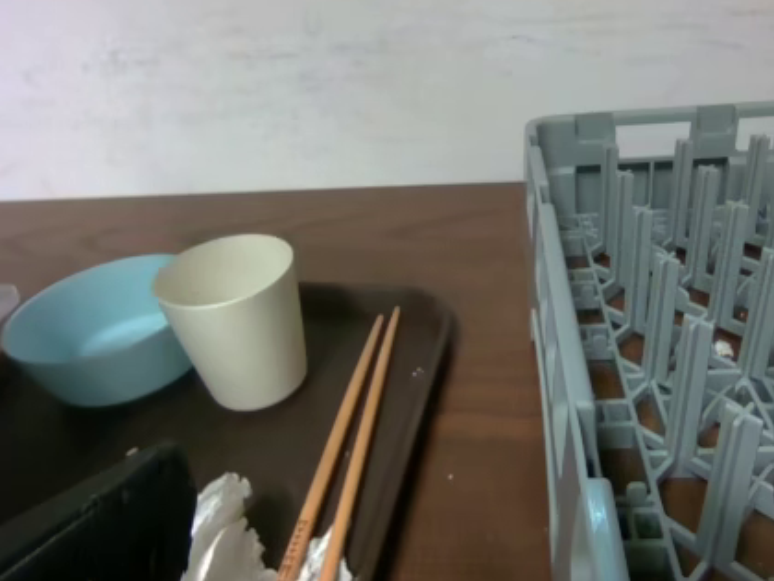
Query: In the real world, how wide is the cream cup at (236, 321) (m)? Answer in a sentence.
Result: I'd estimate 0.063 m.
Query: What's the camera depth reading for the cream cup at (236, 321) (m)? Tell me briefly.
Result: Maybe 0.304 m.
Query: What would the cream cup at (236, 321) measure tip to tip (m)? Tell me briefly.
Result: 0.101 m, roughly.
